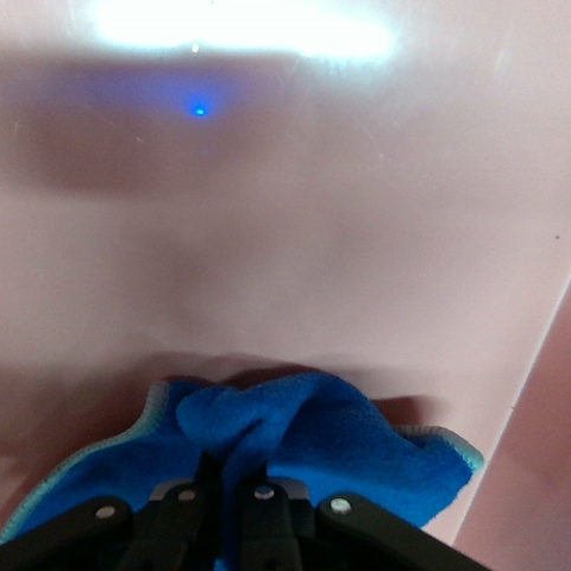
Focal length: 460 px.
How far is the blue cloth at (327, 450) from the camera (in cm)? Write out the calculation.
True span ~ 12.9 cm
Opposite edges: (67, 461), (469, 445)
Span in pixels = sqrt((469 - 67)**2 + (461 - 445)**2) = 402 px
Depth = focal length * true span / span in pixels = 460 * 12.9 / 402 = 14.8 cm
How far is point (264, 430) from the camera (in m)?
0.130
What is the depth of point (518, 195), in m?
0.138
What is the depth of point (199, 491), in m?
0.117
